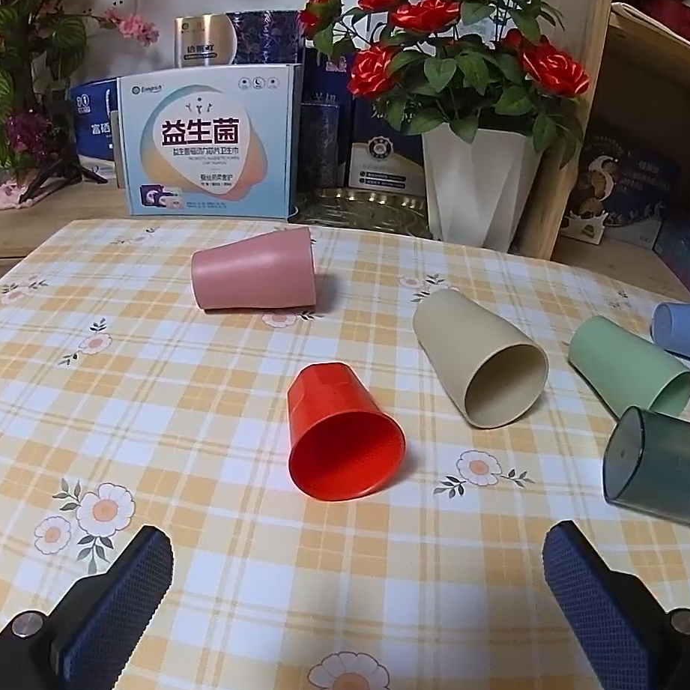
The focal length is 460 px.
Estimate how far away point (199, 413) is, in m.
0.309
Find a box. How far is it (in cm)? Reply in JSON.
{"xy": [206, 138], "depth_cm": 56.5}
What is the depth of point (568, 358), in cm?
40.3
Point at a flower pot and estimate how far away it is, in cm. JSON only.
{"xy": [476, 185], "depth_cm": 51.8}
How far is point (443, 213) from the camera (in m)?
0.577
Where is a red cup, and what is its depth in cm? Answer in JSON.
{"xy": [347, 449], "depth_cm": 28.6}
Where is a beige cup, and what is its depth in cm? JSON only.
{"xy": [493, 392], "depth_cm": 34.2}
